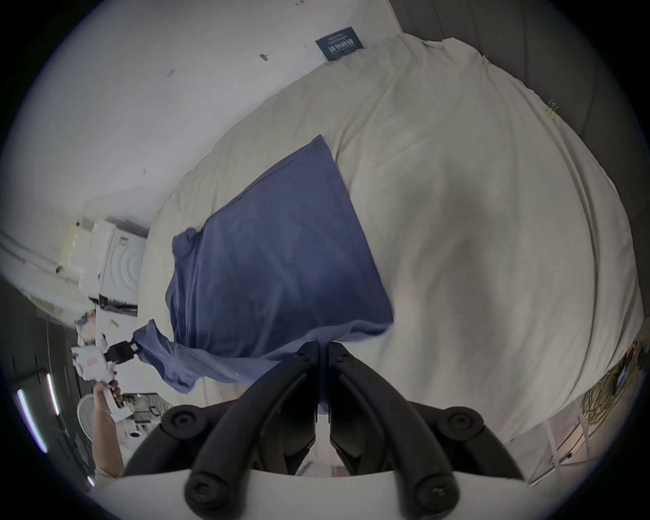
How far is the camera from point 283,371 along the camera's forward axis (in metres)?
0.075

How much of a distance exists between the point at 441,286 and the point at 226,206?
18.99 inches

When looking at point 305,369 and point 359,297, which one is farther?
point 359,297

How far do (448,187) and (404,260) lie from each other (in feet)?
0.374

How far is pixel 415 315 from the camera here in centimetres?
19.7

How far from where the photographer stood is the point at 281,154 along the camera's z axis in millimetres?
387

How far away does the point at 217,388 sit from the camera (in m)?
0.327

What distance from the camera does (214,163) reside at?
2.063ft

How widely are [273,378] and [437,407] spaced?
0.213m

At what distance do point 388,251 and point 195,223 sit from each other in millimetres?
598

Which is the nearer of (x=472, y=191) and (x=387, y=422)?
(x=387, y=422)

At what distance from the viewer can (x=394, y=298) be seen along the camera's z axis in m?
0.212

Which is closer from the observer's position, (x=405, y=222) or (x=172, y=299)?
(x=405, y=222)

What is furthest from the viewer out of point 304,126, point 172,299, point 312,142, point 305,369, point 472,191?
point 172,299

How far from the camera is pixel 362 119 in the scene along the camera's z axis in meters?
0.293

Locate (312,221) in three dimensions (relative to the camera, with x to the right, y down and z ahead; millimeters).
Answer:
(-20, -60, 291)

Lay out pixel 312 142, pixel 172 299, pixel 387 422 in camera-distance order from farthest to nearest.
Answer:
pixel 172 299 → pixel 312 142 → pixel 387 422

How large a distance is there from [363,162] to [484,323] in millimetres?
274

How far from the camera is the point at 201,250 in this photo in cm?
43.1

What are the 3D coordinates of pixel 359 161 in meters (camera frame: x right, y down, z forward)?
(0.053, -0.155, 0.273)

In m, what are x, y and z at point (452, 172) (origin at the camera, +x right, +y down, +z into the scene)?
(0.168, -0.116, 0.200)

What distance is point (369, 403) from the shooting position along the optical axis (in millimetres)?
53
